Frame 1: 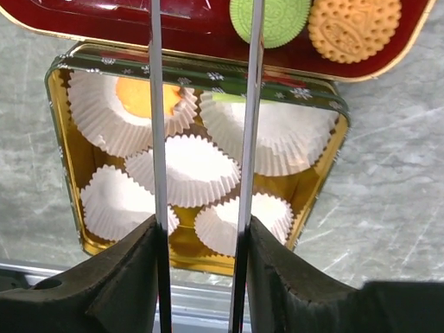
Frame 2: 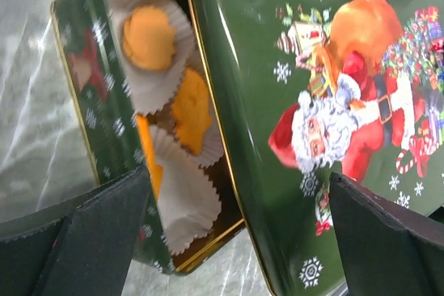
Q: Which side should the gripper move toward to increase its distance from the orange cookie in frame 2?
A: right
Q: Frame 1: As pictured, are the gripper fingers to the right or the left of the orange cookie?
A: left
